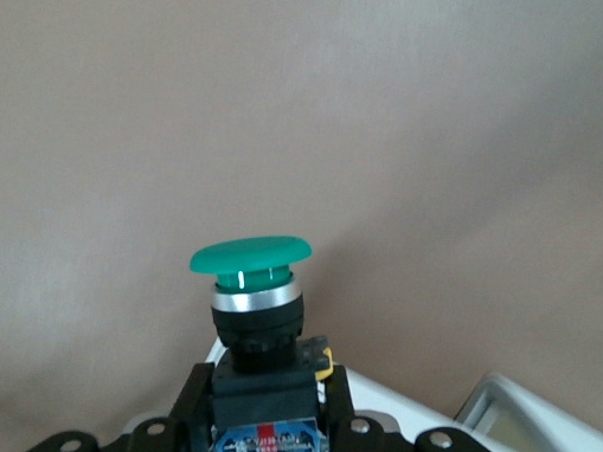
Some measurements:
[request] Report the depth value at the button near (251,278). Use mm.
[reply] 144 millimetres
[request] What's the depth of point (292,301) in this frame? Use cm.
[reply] 14.7 centimetres
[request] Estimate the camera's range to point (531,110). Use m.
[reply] 0.296 metres
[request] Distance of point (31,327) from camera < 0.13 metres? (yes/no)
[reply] No
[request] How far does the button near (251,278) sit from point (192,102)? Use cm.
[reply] 19.2 centimetres
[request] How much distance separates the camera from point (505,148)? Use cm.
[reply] 30.1 centimetres
